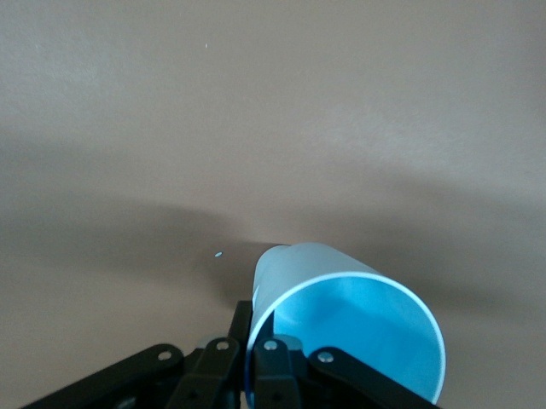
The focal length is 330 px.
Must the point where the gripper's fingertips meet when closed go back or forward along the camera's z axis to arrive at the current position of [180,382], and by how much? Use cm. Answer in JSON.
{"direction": "back", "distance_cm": 7.2}

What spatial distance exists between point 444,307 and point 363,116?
26.4 centimetres

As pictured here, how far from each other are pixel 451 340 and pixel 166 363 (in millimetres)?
436

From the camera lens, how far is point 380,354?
0.588 feet

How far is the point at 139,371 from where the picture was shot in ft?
0.33

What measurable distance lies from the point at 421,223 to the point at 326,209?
0.12 m

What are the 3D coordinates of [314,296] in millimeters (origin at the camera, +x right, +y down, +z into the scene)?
(30, 68, 256)

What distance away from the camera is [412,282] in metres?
0.42

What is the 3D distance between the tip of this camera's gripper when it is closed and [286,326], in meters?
0.06

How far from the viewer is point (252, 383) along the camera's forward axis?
0.12 metres

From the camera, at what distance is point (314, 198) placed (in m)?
0.40

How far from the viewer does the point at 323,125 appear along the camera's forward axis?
38.5 cm

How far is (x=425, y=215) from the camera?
409mm

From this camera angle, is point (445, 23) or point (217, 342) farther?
point (445, 23)

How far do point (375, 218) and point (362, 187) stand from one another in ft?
0.14

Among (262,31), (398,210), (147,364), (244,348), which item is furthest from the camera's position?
(398,210)

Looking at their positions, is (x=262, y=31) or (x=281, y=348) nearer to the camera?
(x=281, y=348)

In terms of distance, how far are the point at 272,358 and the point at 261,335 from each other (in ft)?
0.06

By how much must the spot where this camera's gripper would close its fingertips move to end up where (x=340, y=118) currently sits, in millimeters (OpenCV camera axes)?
(86, -167, 221)

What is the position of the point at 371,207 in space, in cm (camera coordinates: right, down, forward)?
(11.7, -0.1, 40.4)

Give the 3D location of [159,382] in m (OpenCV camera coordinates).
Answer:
(-0.037, 0.056, 0.105)

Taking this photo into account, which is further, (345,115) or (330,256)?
(345,115)

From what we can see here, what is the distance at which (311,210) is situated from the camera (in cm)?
40.0

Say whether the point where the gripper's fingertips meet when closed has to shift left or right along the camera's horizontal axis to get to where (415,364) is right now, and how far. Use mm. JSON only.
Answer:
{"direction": "right", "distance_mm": 74}

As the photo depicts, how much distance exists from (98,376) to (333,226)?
0.33 m

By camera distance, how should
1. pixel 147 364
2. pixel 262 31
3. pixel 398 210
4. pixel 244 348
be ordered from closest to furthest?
pixel 147 364
pixel 244 348
pixel 262 31
pixel 398 210

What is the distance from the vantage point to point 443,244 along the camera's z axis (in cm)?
41.4
